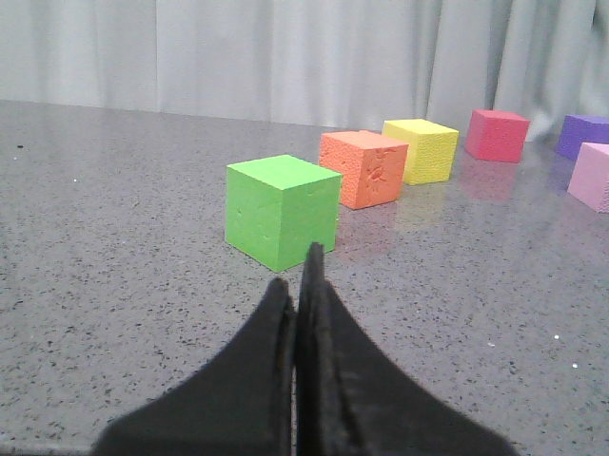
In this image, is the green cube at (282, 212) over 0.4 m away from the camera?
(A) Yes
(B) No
B
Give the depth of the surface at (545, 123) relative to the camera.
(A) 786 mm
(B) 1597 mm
A
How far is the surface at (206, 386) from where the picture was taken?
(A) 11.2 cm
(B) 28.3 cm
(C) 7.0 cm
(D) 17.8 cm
C
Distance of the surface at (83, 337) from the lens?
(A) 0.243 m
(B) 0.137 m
A
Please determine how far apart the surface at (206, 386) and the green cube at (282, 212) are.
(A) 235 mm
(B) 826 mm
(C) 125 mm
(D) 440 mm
A
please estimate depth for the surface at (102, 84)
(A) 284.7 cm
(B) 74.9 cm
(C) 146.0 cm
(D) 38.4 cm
B
